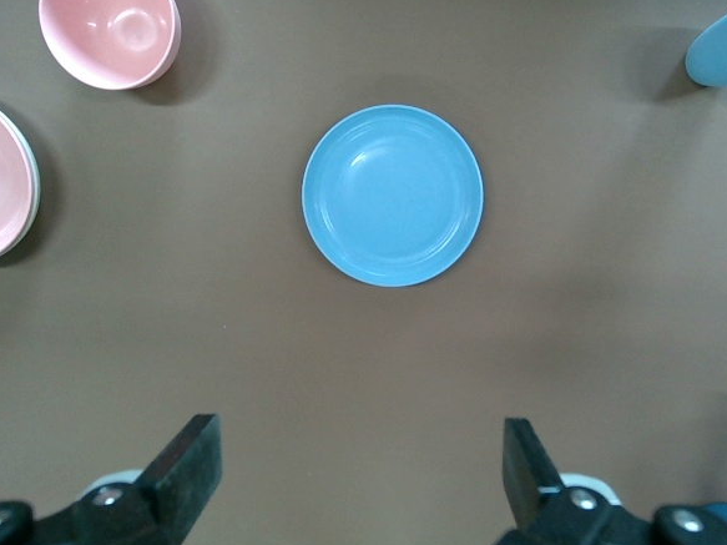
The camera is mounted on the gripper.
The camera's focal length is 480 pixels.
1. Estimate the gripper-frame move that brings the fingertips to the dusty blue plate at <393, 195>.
0.9 cm to the right; 8.1 cm up; 39.6 cm forward
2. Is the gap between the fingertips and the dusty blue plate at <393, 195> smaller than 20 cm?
nope
